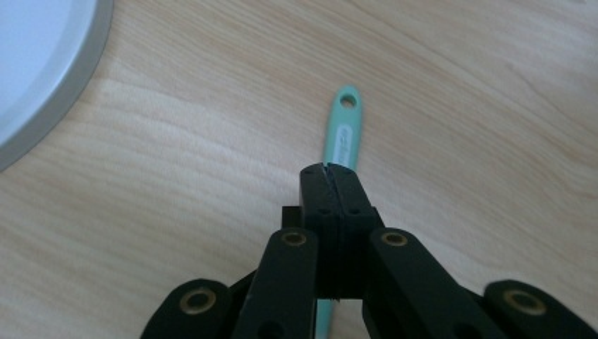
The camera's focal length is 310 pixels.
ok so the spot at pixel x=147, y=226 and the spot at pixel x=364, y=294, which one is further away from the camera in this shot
the spot at pixel x=147, y=226
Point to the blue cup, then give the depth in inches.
This photo doesn't show any blue cup.
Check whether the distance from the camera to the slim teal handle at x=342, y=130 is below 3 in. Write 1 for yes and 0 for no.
0
